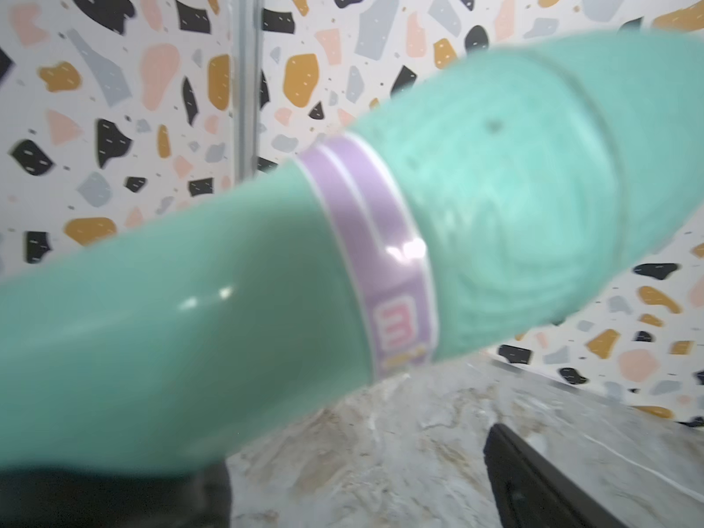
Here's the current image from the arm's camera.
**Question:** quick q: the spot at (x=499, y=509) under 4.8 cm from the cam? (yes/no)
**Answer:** No

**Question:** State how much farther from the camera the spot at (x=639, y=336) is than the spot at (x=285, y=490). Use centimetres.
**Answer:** The spot at (x=639, y=336) is farther by 18.3 cm.

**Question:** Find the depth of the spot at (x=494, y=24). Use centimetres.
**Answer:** It's about 36.0 cm away.

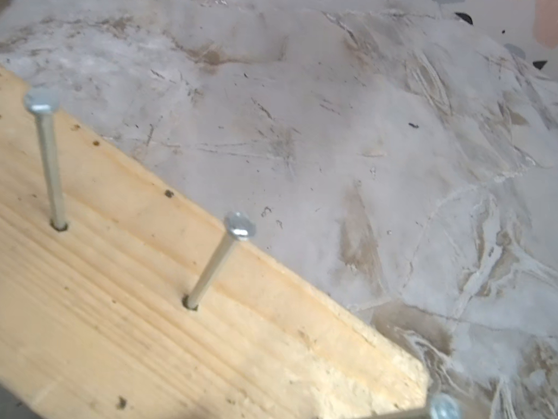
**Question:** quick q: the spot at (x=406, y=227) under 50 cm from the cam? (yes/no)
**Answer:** Yes

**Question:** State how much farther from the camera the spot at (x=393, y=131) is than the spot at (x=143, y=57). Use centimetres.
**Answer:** The spot at (x=393, y=131) is farther by 5.4 cm.

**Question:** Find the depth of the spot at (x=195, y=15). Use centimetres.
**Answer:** It's about 25.5 cm away.

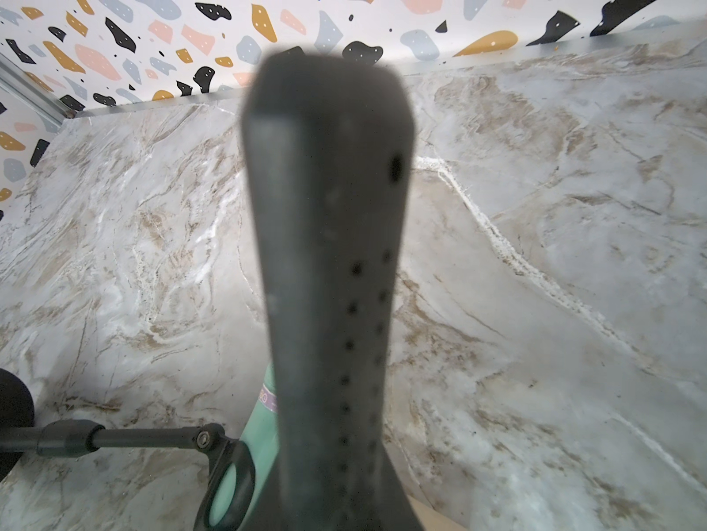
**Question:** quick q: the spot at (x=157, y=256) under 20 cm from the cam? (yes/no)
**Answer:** No

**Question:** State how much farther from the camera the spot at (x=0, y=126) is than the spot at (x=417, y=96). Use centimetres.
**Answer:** The spot at (x=0, y=126) is farther by 18.1 cm.

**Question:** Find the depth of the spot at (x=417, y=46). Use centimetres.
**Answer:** It's about 33.7 cm away.

